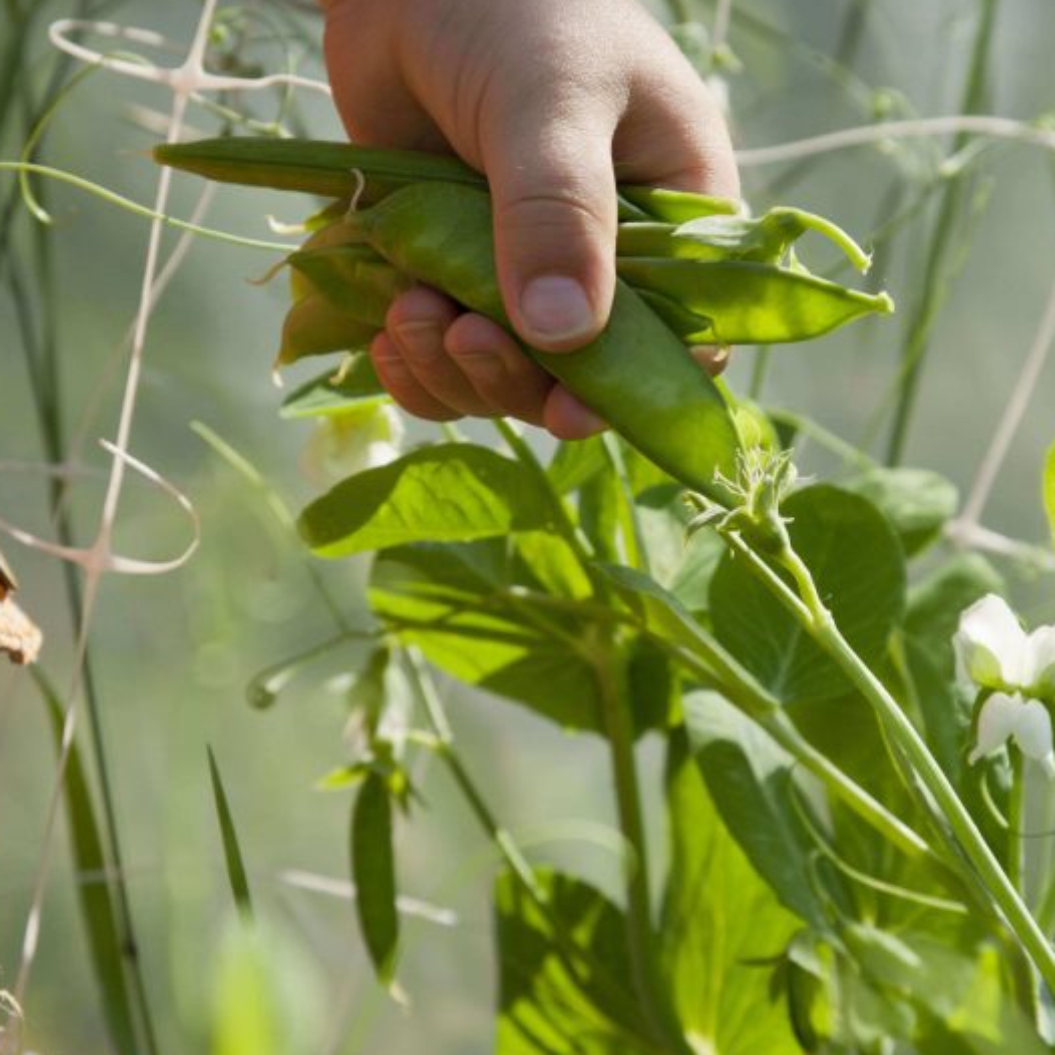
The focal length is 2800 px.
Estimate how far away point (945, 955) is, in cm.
48.2
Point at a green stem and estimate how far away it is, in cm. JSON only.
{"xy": [973, 857], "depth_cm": 40.0}
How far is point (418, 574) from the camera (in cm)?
48.1
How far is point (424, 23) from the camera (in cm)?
47.1
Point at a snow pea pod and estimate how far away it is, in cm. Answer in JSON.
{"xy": [339, 167], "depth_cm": 42.9}
